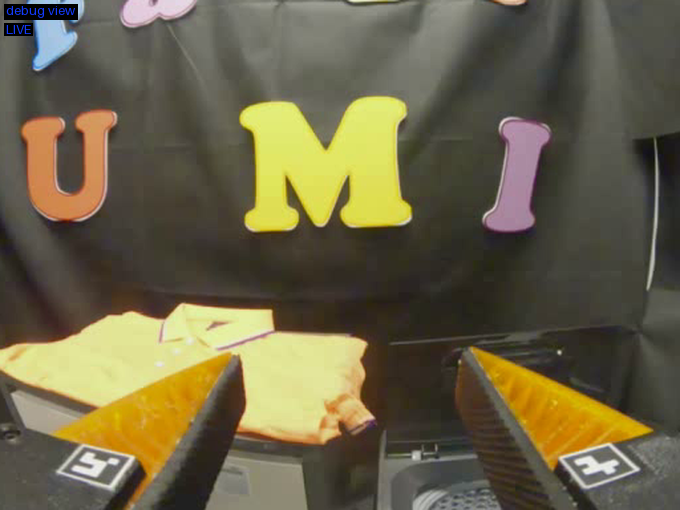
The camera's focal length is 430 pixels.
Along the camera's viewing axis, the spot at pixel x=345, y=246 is 91.7 cm out.
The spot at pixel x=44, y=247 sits 94.4 cm from the camera.
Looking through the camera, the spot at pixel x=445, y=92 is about 81.2 cm away.
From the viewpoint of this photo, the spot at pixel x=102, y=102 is 85.9 cm away.
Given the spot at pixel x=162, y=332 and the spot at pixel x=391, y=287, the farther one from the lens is the spot at pixel x=391, y=287.
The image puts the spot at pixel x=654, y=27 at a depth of 57.1 cm.
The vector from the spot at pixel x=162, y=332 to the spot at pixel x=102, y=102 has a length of 69.4 cm.
